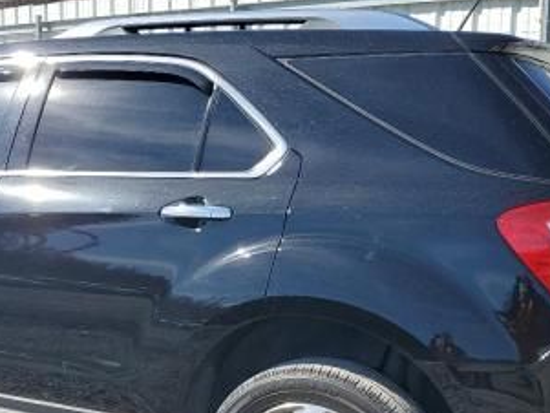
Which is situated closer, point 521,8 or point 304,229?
point 304,229

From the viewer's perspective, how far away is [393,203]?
9.09ft

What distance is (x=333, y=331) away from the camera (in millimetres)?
2906

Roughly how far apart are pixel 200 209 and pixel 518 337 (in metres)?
1.05

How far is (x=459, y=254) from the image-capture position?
2643mm

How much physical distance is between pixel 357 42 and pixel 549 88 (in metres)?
0.61

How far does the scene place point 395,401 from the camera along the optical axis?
2.66m

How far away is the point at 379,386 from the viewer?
2685 millimetres

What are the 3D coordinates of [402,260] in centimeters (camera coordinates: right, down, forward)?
(37, 16, 269)

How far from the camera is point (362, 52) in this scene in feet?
9.91

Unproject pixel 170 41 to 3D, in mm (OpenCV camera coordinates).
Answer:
(-377, -591, 3264)

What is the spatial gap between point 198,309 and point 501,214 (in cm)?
96

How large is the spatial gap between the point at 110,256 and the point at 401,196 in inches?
38.9

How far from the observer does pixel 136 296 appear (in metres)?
2.97

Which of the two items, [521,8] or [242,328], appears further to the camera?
[521,8]

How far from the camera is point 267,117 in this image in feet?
9.85

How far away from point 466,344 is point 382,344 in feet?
1.03

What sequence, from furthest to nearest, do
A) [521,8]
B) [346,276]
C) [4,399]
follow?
[521,8]
[4,399]
[346,276]

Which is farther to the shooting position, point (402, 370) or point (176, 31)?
point (176, 31)

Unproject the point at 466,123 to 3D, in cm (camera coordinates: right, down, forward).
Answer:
(57, -24, 282)

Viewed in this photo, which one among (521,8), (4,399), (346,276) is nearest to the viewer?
(346,276)

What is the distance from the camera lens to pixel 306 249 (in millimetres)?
2779

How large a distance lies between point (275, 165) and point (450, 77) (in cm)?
59
